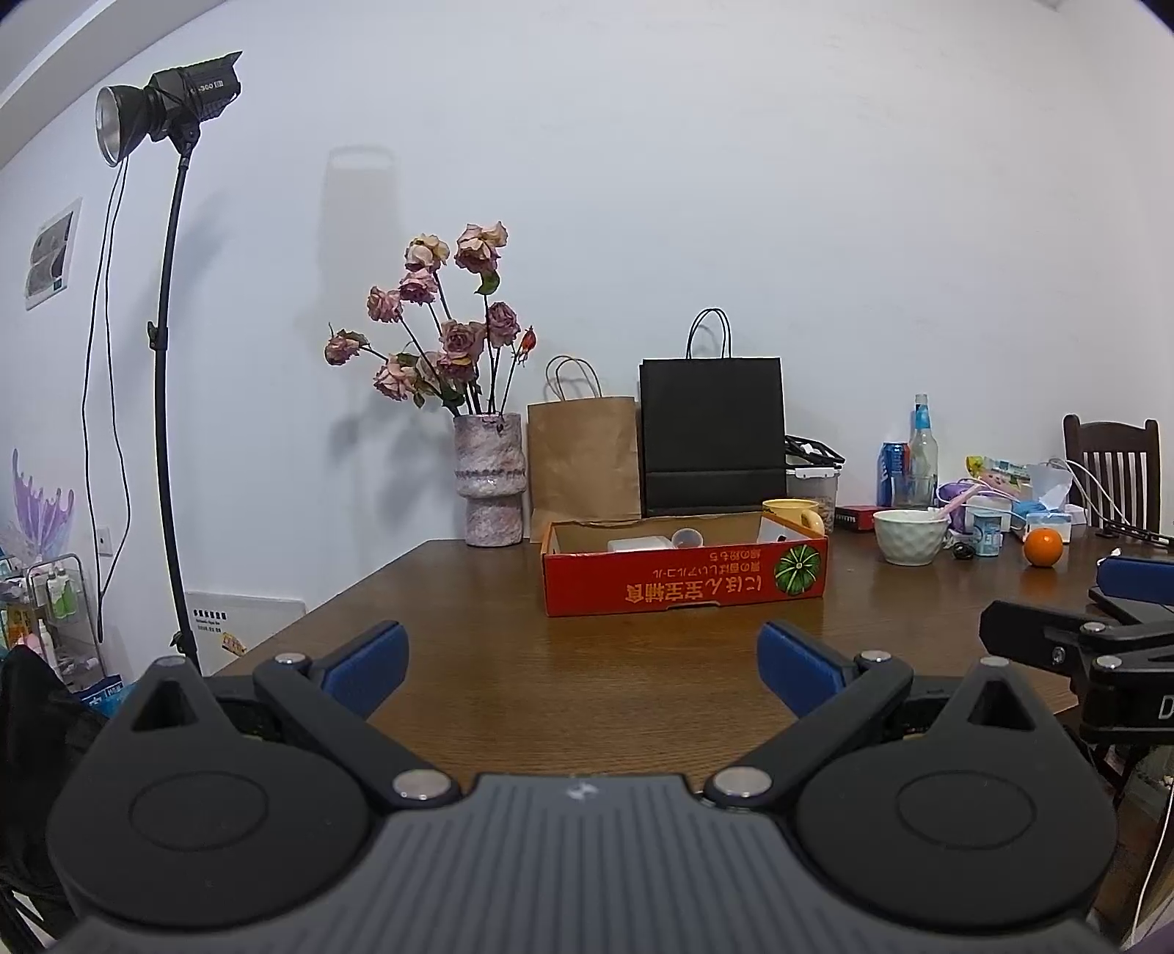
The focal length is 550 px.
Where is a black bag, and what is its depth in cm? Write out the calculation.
Location: (711, 415)
Endpoints: (640, 414), (783, 408)
Size in the image = sqrt((783 - 640)^2 + (414 - 408)^2) = 143 px
Physical size ≈ 25.6 cm
Depth = focal length * physical size / size in the image = 550 * 25.6 / 143 = 98.5 cm
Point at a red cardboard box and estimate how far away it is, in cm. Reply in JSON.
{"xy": [756, 558], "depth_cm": 58.2}
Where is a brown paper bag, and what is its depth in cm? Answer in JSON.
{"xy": [580, 442], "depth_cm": 100.4}
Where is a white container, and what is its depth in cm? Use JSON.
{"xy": [817, 485], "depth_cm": 93.4}
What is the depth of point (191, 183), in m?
1.057
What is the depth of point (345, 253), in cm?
105.4
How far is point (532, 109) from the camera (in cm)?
99.0
